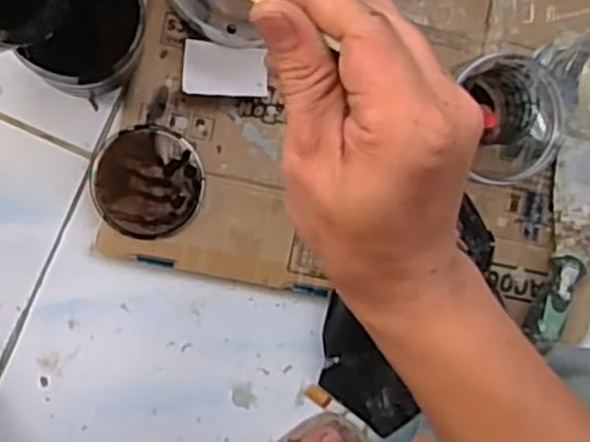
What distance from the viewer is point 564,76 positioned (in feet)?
1.909

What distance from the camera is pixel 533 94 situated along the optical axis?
56.3 cm

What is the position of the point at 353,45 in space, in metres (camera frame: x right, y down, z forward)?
(0.019, -0.058, 0.250)

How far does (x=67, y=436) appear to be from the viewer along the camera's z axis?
60.2 centimetres

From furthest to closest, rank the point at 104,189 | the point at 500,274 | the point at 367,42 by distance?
the point at 500,274, the point at 104,189, the point at 367,42

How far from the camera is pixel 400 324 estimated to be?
0.933ft

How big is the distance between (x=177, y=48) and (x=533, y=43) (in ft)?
0.906

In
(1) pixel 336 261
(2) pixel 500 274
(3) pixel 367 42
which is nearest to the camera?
(3) pixel 367 42

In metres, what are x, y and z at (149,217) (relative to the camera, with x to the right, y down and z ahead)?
(-0.111, -0.002, 0.576)

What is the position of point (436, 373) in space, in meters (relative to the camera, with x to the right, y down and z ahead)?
(0.053, 0.057, 0.285)

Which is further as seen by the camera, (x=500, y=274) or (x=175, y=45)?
(x=500, y=274)

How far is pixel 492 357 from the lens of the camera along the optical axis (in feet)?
0.937

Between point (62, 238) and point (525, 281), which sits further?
point (525, 281)

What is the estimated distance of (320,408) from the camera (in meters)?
0.640

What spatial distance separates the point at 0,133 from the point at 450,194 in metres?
0.416

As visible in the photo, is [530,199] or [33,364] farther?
[530,199]

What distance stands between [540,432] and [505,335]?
0.038 meters

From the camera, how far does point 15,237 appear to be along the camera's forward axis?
1.906ft

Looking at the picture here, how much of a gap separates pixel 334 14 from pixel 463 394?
0.146 m

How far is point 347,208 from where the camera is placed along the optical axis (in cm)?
26.1

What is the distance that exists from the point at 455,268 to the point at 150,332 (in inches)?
14.70

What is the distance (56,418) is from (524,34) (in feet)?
1.574

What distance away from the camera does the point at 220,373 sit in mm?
624
